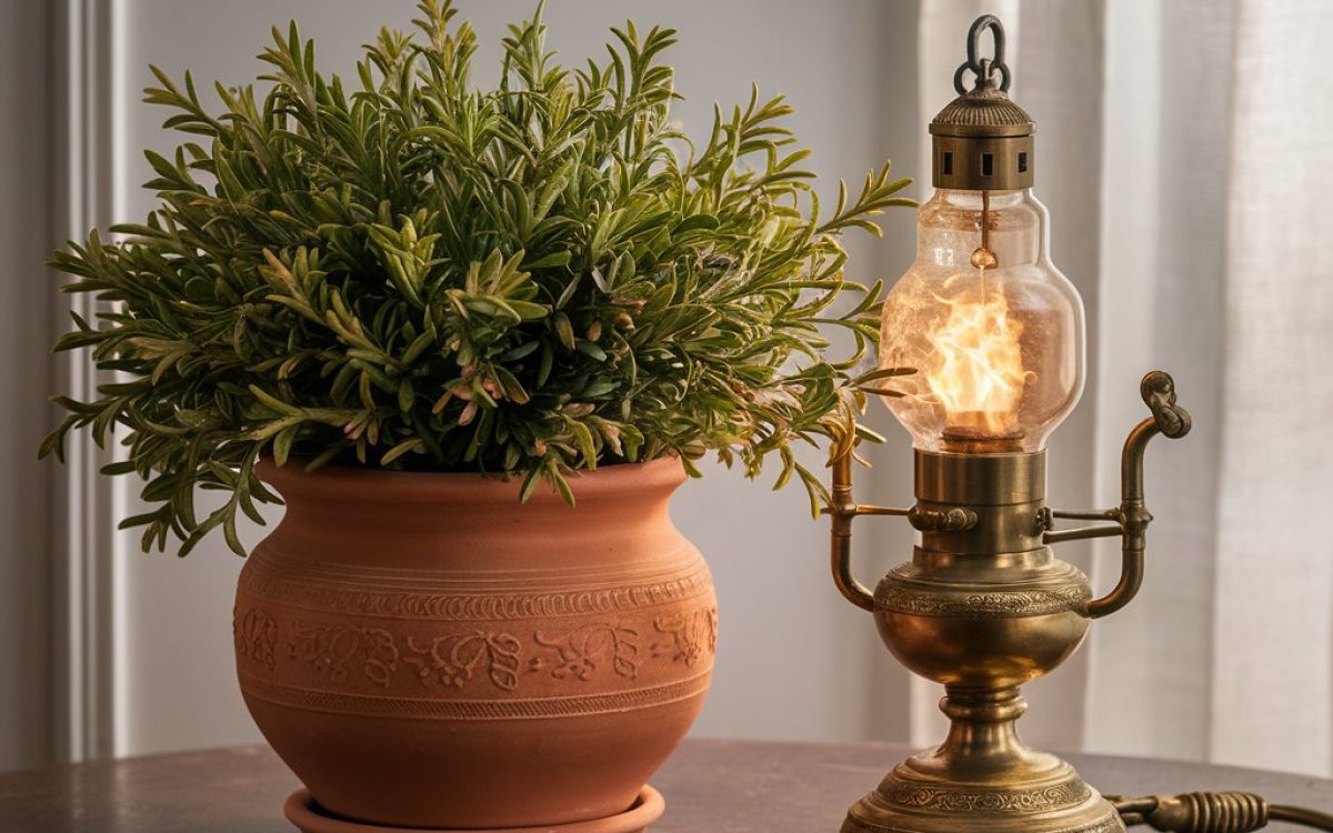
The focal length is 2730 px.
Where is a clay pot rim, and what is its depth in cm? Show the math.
Pixel: (460, 484)
Edge pixels: (264, 480), (684, 480)
Apparent size = 684 − 264 = 420 px
Actual size ≈ 17.4 cm
Distance = focal length × actual size / apparent size = 2730 × 17.4 / 420 = 113.1 cm
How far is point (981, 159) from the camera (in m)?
1.21
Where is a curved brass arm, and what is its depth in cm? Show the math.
Pixel: (1133, 485)
Edge pixels: (1109, 613), (1165, 373)
Apparent size = √((1165 − 1109)² + (613 − 373)²) = 246 px
Actual size ≈ 11.0 cm
Distance = focal length × actual size / apparent size = 2730 × 11.0 / 246 = 122.1 cm
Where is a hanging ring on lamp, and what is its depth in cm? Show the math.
Pixel: (984, 62)
Edge pixels: (978, 89), (991, 14)
Apparent size = √((991 − 978)² + (89 − 14)²) = 76 px
Actual size ≈ 3.4 cm
Distance = focal length × actual size / apparent size = 2730 × 3.4 / 76 = 122.1 cm
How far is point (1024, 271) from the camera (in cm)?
123.5
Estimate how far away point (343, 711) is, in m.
1.13
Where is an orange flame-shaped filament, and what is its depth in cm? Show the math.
Pixel: (979, 362)
Edge pixels: (979, 271), (981, 434)
Apparent size = √((981 − 979)² + (434 − 271)²) = 163 px
Actual size ≈ 7.3 cm
Distance = focal length × actual size / apparent size = 2730 × 7.3 / 163 = 122.3 cm
